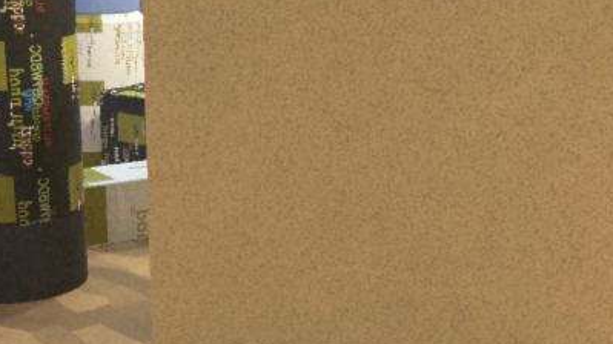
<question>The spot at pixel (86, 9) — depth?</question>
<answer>78.1 cm</answer>
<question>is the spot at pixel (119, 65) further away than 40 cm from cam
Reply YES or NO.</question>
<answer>YES</answer>
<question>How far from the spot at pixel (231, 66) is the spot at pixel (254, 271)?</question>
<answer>7.1 cm</answer>
